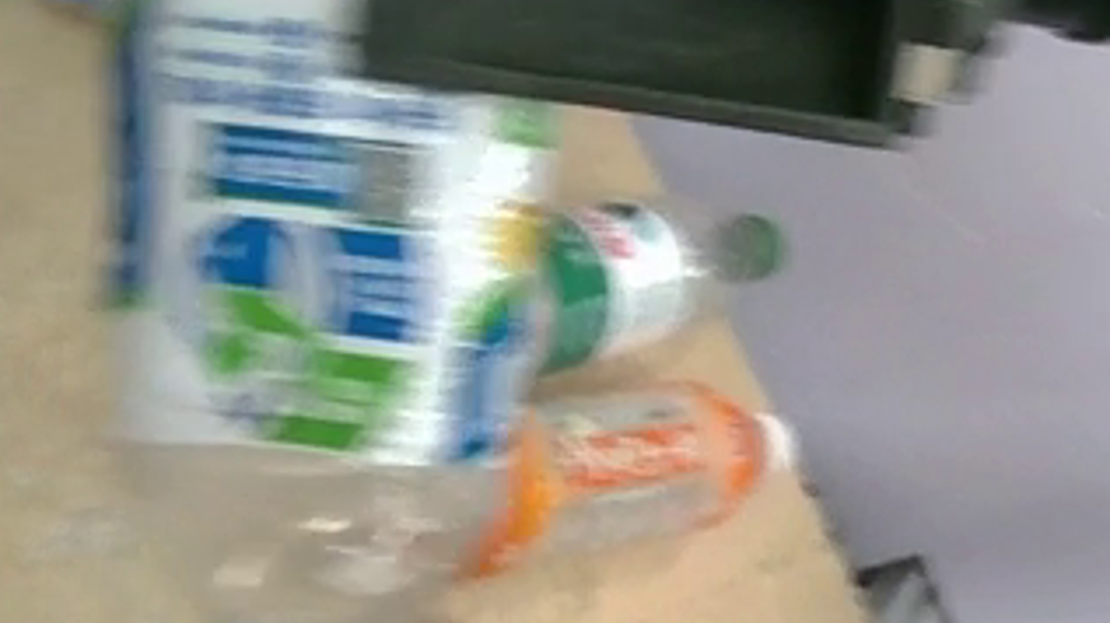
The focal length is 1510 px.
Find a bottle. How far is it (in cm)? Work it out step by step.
Position in the image: (642, 460)
Endpoints: (605, 395), (636, 539)
Span in the image = sqrt((636 - 605)^2 + (539 - 395)^2) = 147 px
Physical span: about 5.8 cm
Distance = focal length * physical span / span in the image = 1510 * 5.8 / 147 = 59.6 cm
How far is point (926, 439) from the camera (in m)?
0.80
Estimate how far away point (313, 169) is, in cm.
21.6
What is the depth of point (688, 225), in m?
0.66
